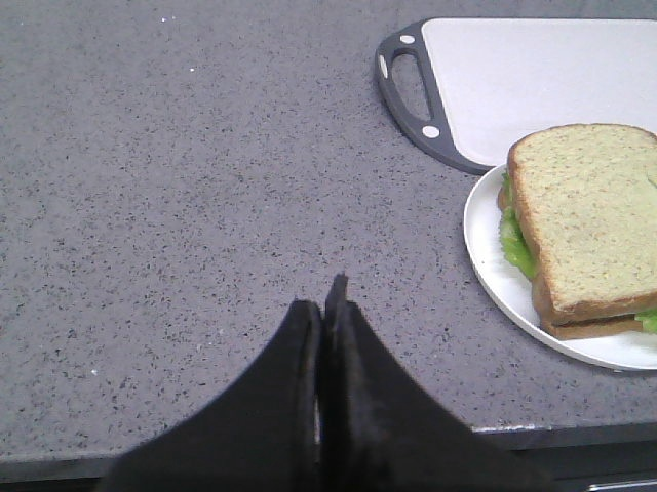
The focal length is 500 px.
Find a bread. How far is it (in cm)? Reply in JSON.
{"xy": [582, 178], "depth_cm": 33.1}
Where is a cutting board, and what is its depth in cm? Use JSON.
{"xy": [505, 79], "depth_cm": 50.2}
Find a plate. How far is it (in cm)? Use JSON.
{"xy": [630, 351], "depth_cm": 31.3}
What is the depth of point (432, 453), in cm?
6.1
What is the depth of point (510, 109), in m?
0.472
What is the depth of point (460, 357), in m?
0.314
